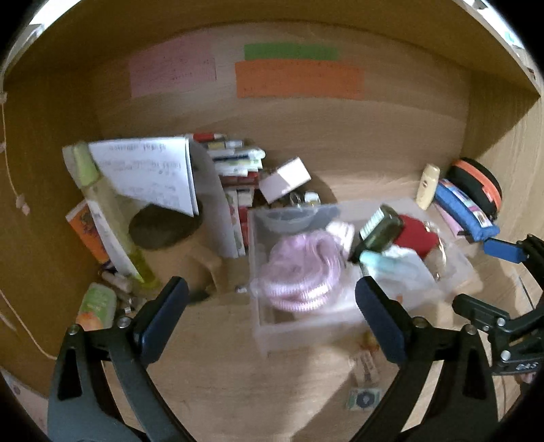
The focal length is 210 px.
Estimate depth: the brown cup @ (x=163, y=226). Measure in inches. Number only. 7.4
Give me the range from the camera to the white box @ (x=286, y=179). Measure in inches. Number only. 11.3
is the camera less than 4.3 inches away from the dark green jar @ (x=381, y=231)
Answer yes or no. No.
